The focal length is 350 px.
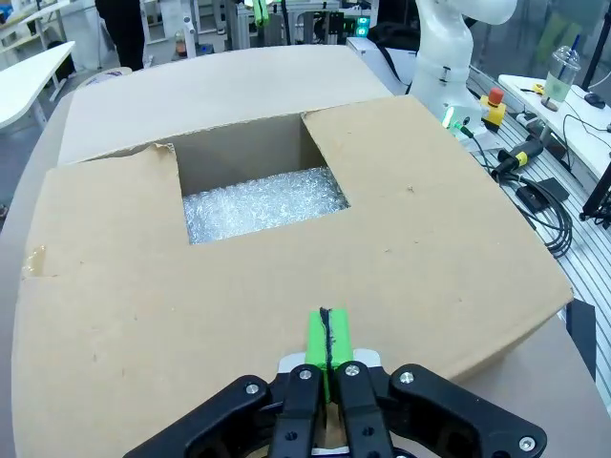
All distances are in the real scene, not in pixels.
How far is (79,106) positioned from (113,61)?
3387 millimetres

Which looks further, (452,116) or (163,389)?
(452,116)

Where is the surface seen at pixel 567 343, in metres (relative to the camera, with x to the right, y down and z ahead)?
(0.262, 0.110, 0.259)

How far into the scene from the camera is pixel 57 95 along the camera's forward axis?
7.661ft

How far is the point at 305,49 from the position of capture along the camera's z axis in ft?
1.207

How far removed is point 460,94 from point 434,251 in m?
0.578

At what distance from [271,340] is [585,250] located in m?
0.679

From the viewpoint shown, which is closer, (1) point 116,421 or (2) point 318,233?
(1) point 116,421

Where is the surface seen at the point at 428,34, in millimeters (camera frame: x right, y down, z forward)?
(242, -386, 565)

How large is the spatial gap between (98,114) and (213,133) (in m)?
0.125

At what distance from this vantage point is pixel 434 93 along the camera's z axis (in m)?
0.621

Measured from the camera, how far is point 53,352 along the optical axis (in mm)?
139

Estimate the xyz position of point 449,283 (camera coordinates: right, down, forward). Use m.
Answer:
(0.083, 0.029, 0.183)

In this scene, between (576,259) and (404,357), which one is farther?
(576,259)

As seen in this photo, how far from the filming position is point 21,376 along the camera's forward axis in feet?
0.412

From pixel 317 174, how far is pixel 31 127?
288.0 cm

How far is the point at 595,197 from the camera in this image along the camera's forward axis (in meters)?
0.438

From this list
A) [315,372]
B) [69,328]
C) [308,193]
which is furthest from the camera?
[308,193]

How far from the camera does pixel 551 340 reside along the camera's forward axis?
0.863 ft

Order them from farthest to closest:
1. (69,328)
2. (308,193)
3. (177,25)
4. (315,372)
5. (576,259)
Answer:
1. (177,25)
2. (576,259)
3. (308,193)
4. (69,328)
5. (315,372)

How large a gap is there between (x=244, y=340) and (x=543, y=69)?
3717mm

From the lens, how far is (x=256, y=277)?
0.178 meters

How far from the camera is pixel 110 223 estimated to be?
8.31 inches
